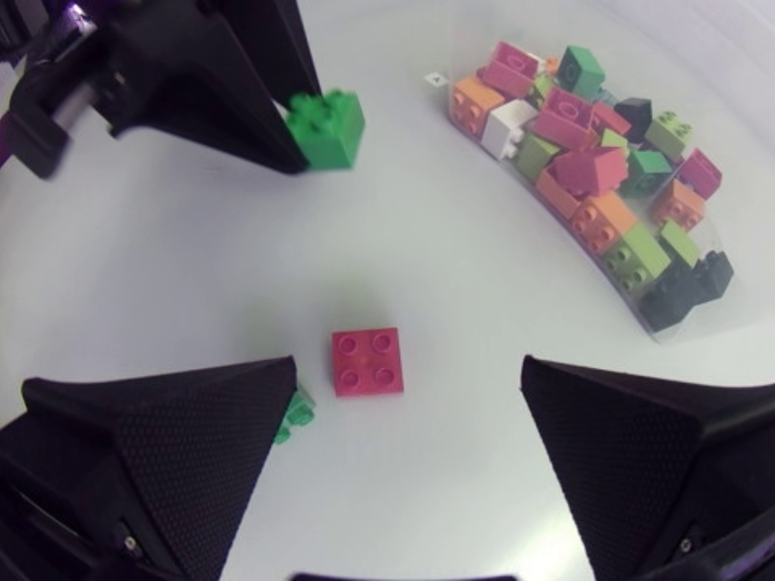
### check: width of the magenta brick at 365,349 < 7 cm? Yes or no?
yes

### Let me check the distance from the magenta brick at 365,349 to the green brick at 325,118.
10.4 cm

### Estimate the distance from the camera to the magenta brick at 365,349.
16.9 cm

